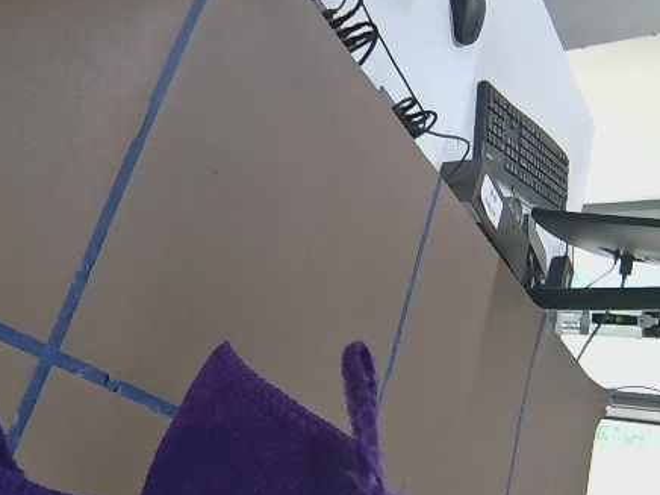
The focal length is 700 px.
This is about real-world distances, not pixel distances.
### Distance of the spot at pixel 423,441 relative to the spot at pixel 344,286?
Approximately 10.0 inches

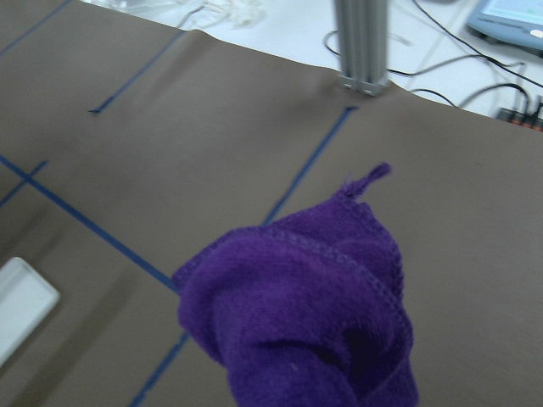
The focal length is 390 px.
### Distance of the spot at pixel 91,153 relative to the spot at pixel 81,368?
Approximately 13.3 inches

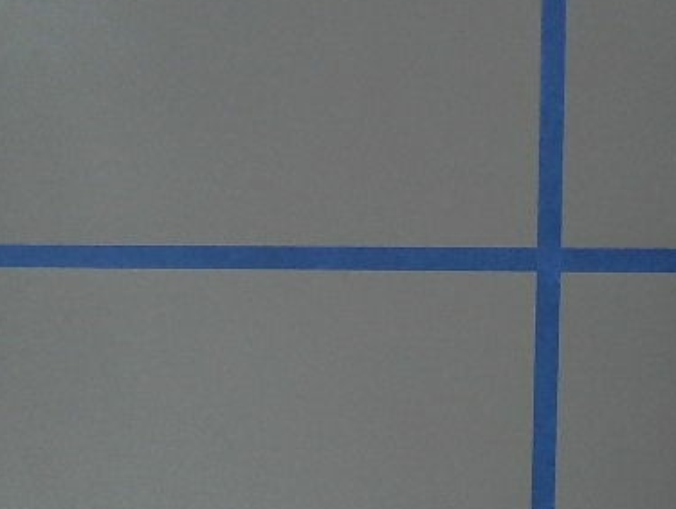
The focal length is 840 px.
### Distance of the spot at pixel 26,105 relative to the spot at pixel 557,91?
Approximately 8.9 inches

